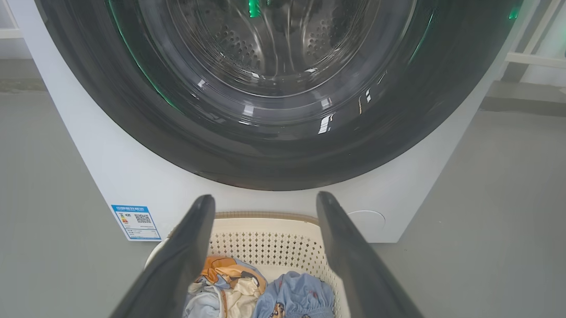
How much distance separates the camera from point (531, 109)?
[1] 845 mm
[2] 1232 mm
[2] 1232 mm
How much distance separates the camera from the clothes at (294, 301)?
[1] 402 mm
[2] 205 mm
[1] 402 mm
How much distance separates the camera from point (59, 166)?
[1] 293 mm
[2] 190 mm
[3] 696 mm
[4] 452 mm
[3] 696 mm
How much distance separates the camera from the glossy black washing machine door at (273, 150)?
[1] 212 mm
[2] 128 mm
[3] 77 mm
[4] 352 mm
[4] 352 mm
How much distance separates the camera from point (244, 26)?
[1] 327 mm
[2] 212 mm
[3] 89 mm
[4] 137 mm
[1] 327 mm
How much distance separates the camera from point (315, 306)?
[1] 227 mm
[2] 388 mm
[2] 388 mm
